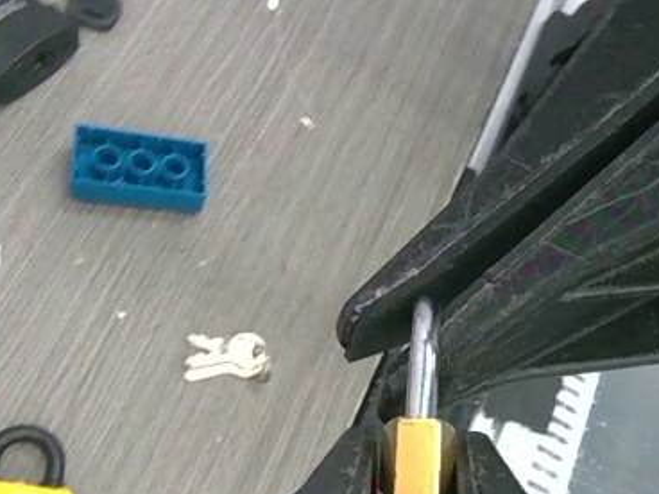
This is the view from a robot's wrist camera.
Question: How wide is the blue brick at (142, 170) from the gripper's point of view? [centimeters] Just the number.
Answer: 3.7

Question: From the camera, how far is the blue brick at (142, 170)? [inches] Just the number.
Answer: 15.6

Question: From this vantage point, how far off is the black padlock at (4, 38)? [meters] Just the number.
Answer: 0.369

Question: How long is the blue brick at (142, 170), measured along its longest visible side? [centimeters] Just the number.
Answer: 6.5

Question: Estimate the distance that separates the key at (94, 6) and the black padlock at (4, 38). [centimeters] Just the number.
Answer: 6.4

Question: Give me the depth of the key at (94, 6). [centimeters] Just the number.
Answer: 41.6

